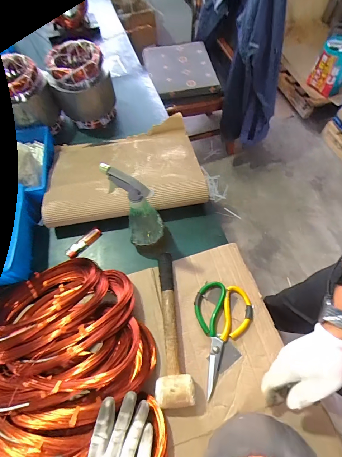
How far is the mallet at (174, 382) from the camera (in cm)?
45.5
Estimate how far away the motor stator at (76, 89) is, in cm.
65.8
